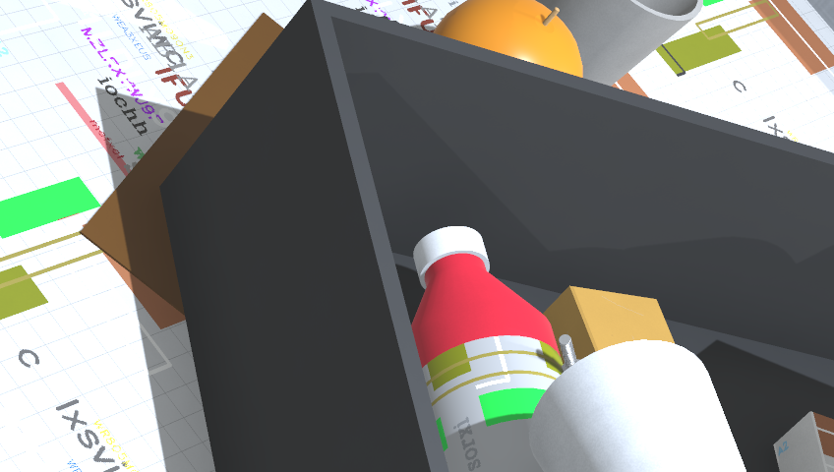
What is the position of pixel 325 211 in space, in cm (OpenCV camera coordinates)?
(-3.4, -0.9, 102.2)

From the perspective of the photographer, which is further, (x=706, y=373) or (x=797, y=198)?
(x=797, y=198)

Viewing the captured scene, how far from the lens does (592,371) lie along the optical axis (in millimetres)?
1008

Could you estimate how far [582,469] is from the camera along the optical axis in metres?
0.99

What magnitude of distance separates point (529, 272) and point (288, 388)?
23.0 cm

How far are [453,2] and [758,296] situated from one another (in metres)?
0.21

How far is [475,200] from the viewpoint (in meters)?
1.17

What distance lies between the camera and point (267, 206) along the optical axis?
105.9 cm

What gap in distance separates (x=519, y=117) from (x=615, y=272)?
0.13 meters

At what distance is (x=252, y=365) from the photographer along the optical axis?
1.04 meters

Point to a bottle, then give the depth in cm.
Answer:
(480,355), 108.5 cm

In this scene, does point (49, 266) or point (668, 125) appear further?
point (668, 125)

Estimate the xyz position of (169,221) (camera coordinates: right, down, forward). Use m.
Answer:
(-0.101, -0.006, 1.122)

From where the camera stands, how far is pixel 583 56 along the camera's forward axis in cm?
130.1

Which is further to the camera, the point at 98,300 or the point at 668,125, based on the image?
the point at 668,125

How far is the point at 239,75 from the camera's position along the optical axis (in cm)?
121.3

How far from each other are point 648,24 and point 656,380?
318mm

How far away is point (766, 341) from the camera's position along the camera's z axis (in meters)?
1.30
